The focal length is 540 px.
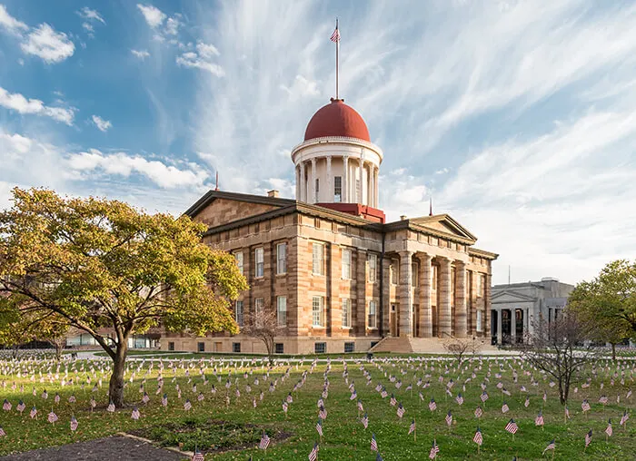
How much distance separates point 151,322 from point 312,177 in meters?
40.8

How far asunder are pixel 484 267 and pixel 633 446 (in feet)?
185

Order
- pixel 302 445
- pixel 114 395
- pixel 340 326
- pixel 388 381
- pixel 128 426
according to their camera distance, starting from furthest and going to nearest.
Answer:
pixel 340 326
pixel 388 381
pixel 114 395
pixel 128 426
pixel 302 445

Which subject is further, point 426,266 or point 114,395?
point 426,266

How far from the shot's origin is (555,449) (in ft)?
36.7

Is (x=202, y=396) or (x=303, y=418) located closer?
(x=303, y=418)

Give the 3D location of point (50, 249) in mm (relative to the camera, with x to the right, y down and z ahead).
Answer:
(-6915, 481, 13867)

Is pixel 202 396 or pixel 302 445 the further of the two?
pixel 202 396

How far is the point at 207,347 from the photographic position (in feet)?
168

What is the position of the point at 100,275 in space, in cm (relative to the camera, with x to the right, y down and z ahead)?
(-580, 120, 1430)

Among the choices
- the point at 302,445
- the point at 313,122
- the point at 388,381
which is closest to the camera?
the point at 302,445

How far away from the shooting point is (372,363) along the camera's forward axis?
33.7 metres

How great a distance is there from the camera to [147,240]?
1606 centimetres

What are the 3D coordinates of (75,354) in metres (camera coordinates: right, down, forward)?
(-20.05, 10.27, 44.44)

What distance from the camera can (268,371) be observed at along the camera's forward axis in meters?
24.8

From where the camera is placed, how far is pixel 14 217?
14.4m

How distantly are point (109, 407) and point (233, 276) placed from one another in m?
5.75

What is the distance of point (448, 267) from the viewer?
5384 cm

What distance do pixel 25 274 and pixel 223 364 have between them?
1977cm

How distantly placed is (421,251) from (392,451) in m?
40.6

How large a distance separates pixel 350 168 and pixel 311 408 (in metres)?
43.9

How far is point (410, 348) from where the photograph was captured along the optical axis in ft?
151

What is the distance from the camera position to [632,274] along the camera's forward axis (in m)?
32.7
